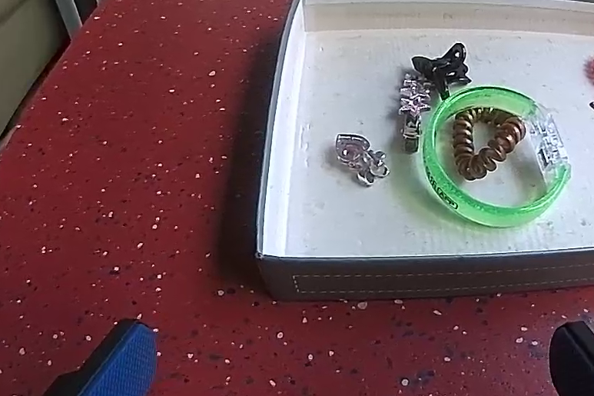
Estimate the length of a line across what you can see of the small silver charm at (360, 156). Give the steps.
True size ≈ 3.3 cm
Endpoints: (338, 134), (382, 178)
Apparent size = √((382 − 338)² + (178 − 134)²) = 62 px
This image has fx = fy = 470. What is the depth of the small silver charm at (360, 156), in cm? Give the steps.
Depth = focal length × true size / apparent size = 470 × 3.3 / 62 = 25.0 cm
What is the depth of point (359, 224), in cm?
21.7
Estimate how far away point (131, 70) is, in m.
0.31
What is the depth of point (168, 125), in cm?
27.1
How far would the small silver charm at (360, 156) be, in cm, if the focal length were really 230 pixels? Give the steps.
Depth = focal length × true size / apparent size = 230 × 3.3 / 62 = 12.2 cm
